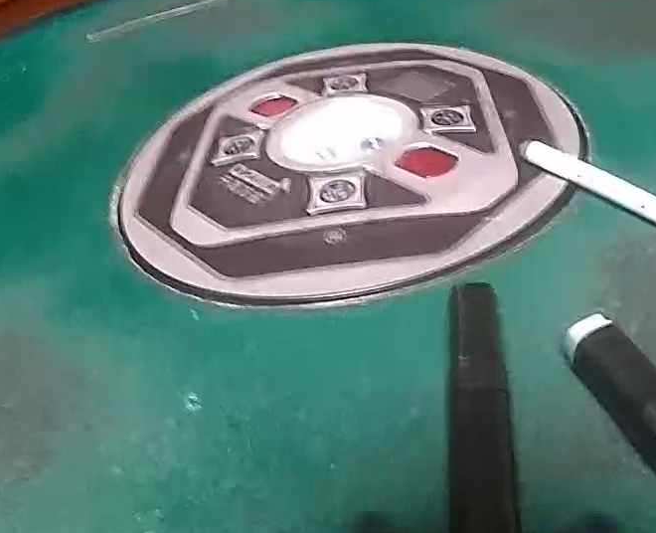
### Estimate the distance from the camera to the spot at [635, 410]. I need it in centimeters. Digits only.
12.1

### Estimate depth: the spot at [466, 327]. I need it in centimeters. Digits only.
15.0

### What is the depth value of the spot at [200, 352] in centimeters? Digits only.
17.5

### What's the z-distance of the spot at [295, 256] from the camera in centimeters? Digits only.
19.8

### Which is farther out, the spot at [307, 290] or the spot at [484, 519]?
spot at [307, 290]

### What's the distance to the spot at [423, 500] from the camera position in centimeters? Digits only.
12.8

